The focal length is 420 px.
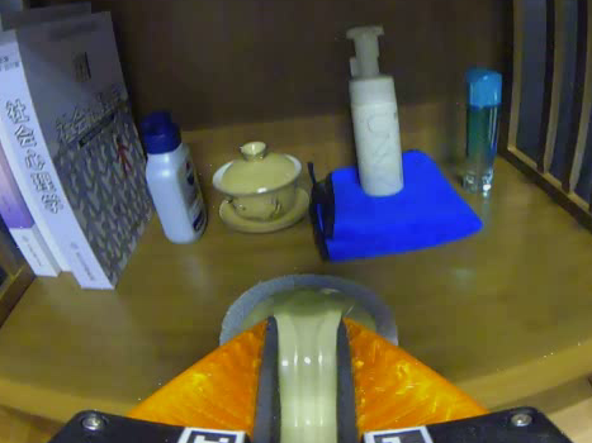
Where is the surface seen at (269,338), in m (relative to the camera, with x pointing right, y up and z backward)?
(-0.009, -0.044, -0.129)

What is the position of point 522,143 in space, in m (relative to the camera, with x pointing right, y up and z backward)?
(0.266, 0.094, -0.426)

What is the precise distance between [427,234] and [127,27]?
1.254ft

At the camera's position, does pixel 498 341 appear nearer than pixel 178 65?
Yes

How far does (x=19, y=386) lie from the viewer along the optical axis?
232 millimetres

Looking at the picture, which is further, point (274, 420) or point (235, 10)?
point (235, 10)

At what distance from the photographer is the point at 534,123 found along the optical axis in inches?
15.50

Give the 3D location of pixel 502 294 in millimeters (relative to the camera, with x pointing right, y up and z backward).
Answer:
(152, -69, -282)

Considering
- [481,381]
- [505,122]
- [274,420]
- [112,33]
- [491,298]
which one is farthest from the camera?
[505,122]

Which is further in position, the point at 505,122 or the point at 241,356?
the point at 505,122

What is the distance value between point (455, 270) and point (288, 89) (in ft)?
0.889

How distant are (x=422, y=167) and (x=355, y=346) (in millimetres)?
344

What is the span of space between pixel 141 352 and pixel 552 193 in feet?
1.338

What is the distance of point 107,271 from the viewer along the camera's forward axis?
0.325 meters

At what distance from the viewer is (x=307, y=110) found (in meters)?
0.437

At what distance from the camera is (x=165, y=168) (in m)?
0.332

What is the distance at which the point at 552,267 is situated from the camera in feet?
0.957

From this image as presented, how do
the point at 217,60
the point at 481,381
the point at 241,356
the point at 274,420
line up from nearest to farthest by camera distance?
the point at 274,420, the point at 241,356, the point at 481,381, the point at 217,60

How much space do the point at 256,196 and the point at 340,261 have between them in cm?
9.4

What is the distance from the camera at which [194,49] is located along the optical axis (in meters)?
0.388

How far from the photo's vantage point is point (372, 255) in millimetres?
344

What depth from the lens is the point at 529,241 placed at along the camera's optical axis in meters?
0.326

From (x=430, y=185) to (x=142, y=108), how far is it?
0.323 metres
